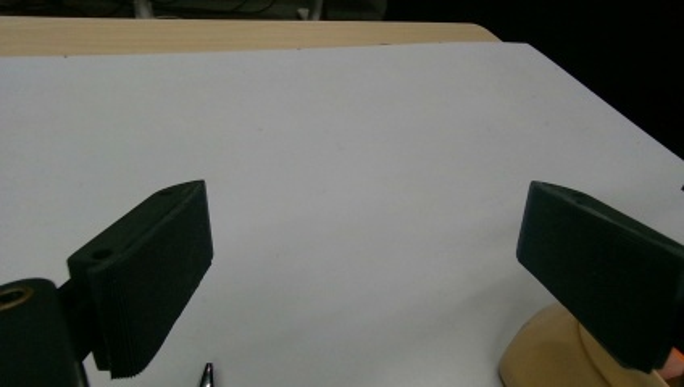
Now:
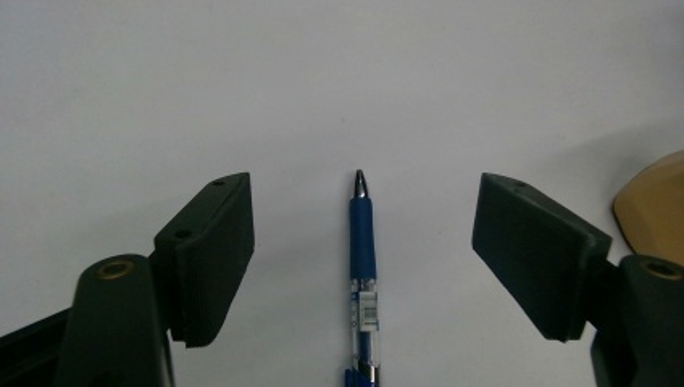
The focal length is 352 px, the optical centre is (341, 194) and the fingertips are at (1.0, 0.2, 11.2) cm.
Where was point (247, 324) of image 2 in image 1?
out of view
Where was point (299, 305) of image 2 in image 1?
out of view
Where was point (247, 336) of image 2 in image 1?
out of view
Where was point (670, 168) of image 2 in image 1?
[538, 331]
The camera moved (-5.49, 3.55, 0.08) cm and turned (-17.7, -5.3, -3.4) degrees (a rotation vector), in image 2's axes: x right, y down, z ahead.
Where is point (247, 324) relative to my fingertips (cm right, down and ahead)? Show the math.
Match in image 1: out of view, so can't triangulate
Depth ≈ 14.9 cm
Right of the camera = (x − centre x) × depth / focal length = (247 − 341) × 14.9 / 352 = -4.0 cm
Down from the camera = (y − centre y) × depth / focal length = (324 − 194) × 14.9 / 352 = 5.5 cm
From the fingertips = (right, down, depth) − fingertips = (-4.0, 5.5, 14.9) − (1.0, 0.2, 11.2) = (-5.0, 5.3, 3.7) cm
Is that point where the fingertips would close? no
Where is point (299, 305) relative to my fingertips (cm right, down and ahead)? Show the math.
Match in image 1: out of view, so can't triangulate
Depth ≈ 15.6 cm
Right of the camera = (x − centre x) × depth / focal length = (299 − 341) × 15.6 / 352 = -1.9 cm
Down from the camera = (y − centre y) × depth / focal length = (305 − 194) × 15.6 / 352 = 4.9 cm
From the fingertips = (right, down, depth) − fingertips = (-1.9, 4.9, 15.6) − (1.0, 0.2, 11.2) = (-2.9, 4.7, 4.4) cm
Is that point where the fingertips would close? no
